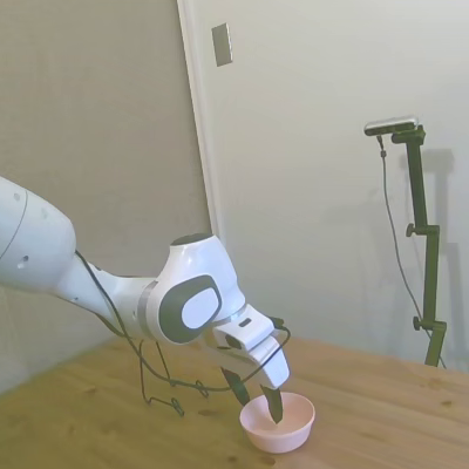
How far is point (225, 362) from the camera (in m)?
0.794
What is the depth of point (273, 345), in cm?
70.3
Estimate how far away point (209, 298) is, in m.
0.654
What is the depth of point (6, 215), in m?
0.455
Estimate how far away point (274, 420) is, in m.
0.776
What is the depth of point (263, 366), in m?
0.689
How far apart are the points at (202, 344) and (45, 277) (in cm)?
38.5
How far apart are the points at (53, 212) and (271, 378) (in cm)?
39.0
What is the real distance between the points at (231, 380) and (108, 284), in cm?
29.4
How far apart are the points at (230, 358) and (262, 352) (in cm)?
9.8
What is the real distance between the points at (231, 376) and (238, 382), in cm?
2.1
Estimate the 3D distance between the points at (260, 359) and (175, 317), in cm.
15.3
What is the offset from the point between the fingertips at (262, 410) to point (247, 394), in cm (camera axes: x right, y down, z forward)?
-2.5, -2.1, 2.9
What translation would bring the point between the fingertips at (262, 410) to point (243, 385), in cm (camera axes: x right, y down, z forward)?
-3.4, -4.1, 2.1
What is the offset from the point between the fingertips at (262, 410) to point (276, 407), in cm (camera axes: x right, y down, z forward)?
2.2, -2.3, -5.3
